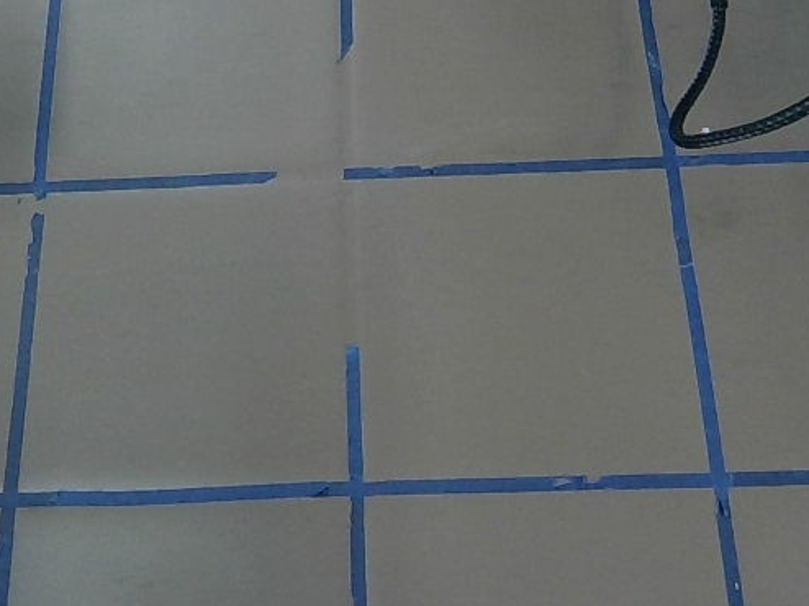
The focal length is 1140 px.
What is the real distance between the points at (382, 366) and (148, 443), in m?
0.174
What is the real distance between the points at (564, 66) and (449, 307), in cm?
22.3
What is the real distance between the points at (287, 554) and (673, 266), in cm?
34.6
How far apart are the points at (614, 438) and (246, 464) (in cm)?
25.6
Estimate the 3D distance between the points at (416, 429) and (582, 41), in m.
0.342
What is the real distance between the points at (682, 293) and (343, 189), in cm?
26.1
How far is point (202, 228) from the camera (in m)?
0.870
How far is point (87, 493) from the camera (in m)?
0.795
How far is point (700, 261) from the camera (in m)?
0.839
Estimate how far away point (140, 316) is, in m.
0.843
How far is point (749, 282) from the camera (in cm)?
83.3
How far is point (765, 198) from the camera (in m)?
0.861
